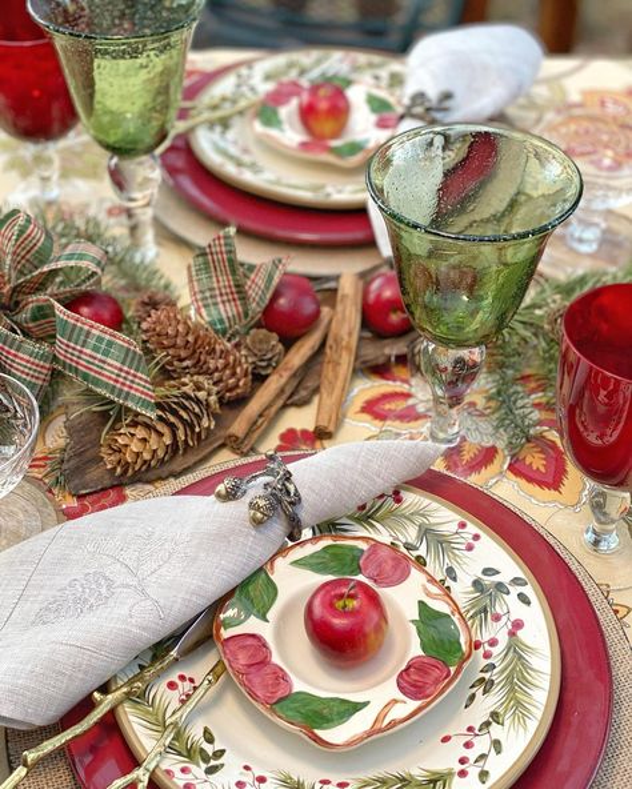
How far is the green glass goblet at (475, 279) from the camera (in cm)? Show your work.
Opposite edges: (576, 165), (433, 440)
Real size ≈ 24.2 cm
Size in the image = sqrt((576 - 433)^2 + (440 - 165)^2) = 310 px
Focal length ≈ 1040 px
Depth = focal length * real size / size in the image = 1040 * 24.2 / 310 = 81.2 cm
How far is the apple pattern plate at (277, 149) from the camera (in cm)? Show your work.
Opposite edges: (189, 133), (394, 132)
Real size ≈ 24.2 cm
Size in the image = sqrt((394 - 189)^2 + (133 - 132)^2) = 205 px
Depth = focal length * real size / size in the image = 1040 * 24.2 / 205 = 122.8 cm
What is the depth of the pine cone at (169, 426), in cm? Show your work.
Opposite edges: (107, 470), (215, 389)
Real size ≈ 10.9 cm
Size in the image = sqrt((215 - 107)^2 + (470 - 389)^2) = 135 px
Depth = focal length * real size / size in the image = 1040 * 10.9 / 135 = 84.0 cm
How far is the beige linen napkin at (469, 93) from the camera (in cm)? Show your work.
Opposite edges: (536, 38), (375, 237)
Real size ≈ 30.6 cm
Size in the image = sqrt((536 - 375)^2 + (237 - 38)^2) = 256 px
Depth = focal length * real size / size in the image = 1040 * 30.6 / 256 = 124.3 cm
